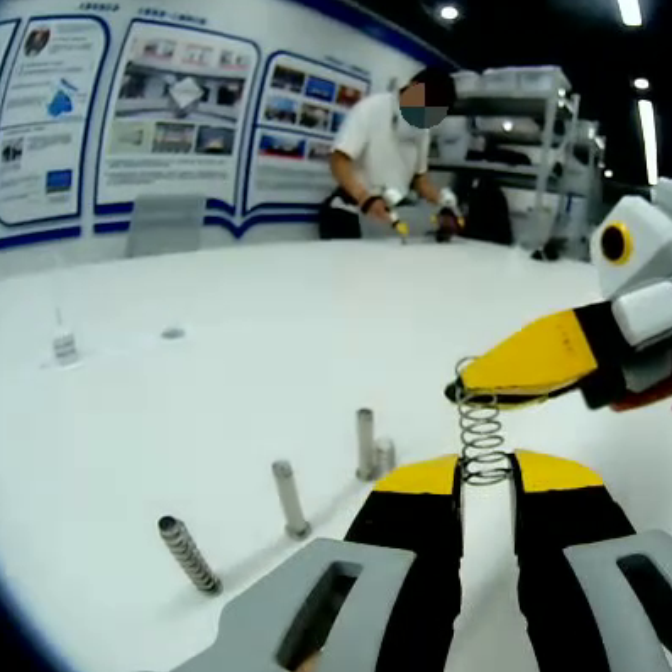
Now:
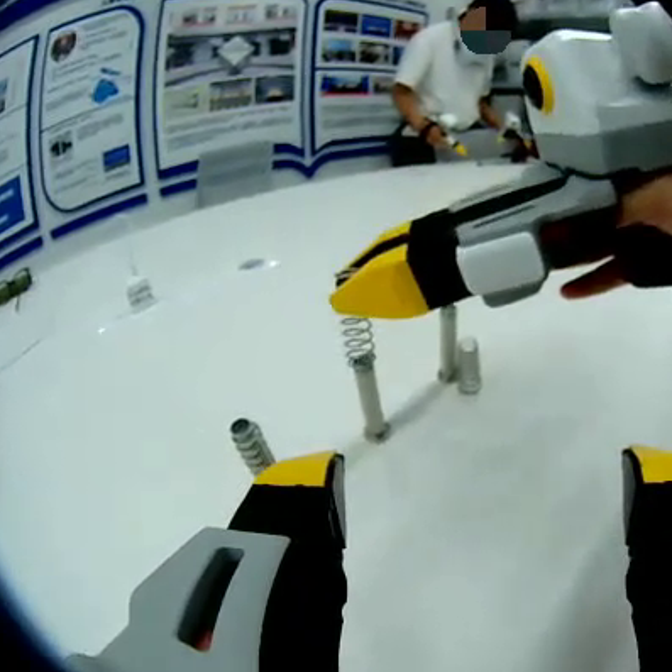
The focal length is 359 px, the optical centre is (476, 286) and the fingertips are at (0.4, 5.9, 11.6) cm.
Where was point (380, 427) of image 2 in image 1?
[300, 525]
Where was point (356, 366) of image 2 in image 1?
[274, 470]
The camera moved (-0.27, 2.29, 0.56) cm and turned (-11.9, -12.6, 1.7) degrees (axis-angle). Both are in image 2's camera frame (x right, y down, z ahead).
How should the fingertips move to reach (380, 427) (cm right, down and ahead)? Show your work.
In image 1: (300, 525)
Lens distortion: too large to triangulate
Estimated depth ≈ 19.9 cm
Right of the camera ≈ -5.8 cm
Down from the camera ≈ 8.5 cm
Offset = (right, down, depth) − fingertips = (-5.8, 8.5, 19.9) − (0.4, 5.9, 11.6) = (-6.2, 2.6, 8.3) cm
Would the fingertips close on that exact spot? no
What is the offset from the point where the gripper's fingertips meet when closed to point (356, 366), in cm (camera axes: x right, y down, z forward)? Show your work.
In image 1: (274, 470)
Lens distortion: too large to triangulate
Estimated depth ≈ 17.8 cm
Right of the camera ≈ -6.3 cm
Down from the camera ≈ 4.2 cm
Offset = (right, down, depth) − fingertips = (-6.3, 4.2, 17.8) − (0.4, 5.9, 11.6) = (-6.7, -1.7, 6.2) cm
Would the fingertips close on that exact spot? no
